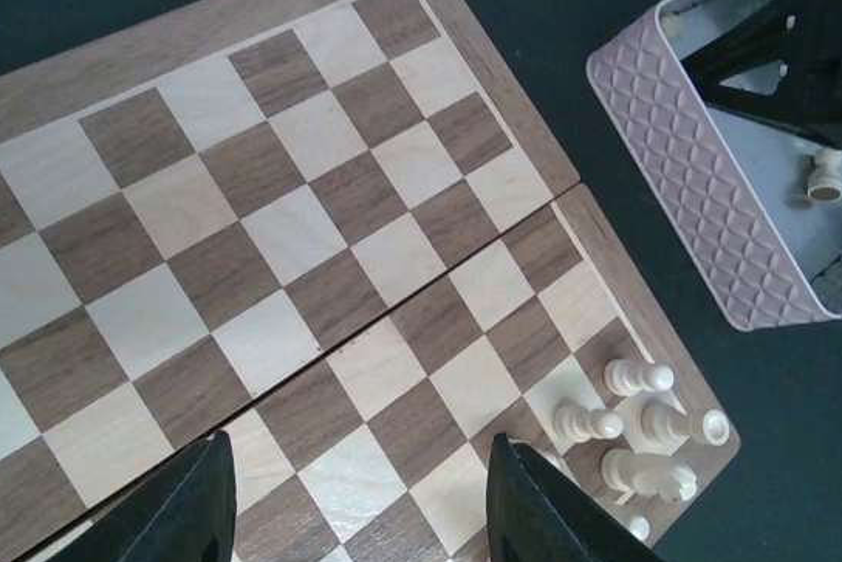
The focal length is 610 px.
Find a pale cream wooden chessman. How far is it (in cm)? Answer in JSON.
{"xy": [647, 476], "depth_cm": 22.8}
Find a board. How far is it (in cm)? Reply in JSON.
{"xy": [135, 228], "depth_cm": 21.3}
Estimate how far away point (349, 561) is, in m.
0.212
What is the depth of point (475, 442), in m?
0.235
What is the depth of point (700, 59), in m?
0.308
